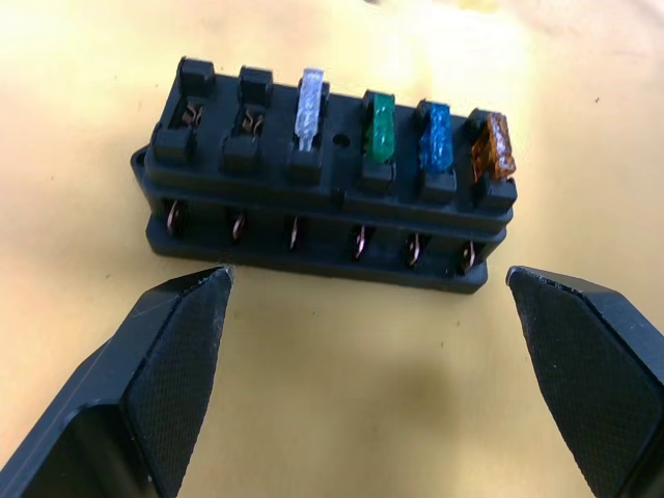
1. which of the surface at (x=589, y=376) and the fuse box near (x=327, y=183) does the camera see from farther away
I think the fuse box near (x=327, y=183).
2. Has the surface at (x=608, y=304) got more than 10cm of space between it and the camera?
No
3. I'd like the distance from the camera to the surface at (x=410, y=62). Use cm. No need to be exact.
About 18cm.
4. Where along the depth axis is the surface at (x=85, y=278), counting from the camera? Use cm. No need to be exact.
It's 11cm away.
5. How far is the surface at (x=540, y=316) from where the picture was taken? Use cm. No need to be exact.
Around 9cm.
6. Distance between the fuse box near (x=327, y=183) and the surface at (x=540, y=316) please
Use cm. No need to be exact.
About 6cm.
